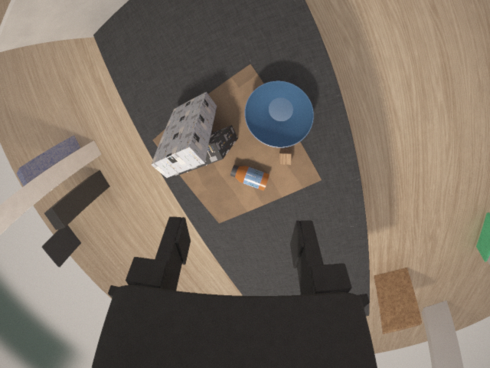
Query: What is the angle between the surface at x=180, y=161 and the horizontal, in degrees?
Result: 25
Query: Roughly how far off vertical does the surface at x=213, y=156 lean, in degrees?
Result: 90
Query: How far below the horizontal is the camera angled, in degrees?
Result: 56
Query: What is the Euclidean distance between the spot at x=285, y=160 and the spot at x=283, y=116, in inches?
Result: 4.0
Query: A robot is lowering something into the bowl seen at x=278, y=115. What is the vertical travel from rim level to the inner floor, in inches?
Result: 2.2
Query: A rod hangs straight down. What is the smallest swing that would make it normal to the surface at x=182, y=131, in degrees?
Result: 65
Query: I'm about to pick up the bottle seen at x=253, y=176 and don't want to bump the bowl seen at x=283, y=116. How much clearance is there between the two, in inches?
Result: 3.8
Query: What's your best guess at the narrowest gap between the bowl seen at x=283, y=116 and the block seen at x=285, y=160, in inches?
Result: 1.5
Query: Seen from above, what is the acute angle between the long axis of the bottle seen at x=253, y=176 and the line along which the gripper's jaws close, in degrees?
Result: 14
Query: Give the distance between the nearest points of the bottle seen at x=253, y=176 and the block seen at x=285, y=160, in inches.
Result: 1.7
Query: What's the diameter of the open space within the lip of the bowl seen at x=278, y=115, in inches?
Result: 5.4
